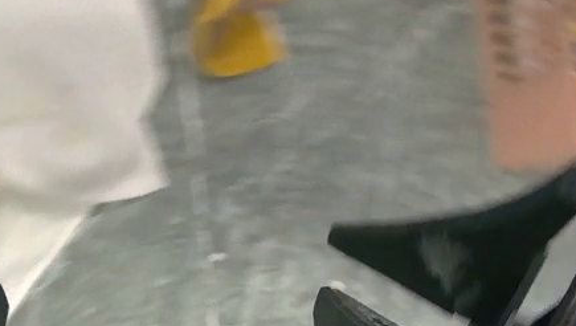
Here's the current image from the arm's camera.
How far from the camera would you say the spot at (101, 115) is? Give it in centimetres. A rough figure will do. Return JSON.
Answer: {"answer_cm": 40}
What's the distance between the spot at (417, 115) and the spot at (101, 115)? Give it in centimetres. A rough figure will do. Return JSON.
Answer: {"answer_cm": 30}
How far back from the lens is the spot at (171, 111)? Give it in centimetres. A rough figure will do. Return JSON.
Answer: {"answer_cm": 43}
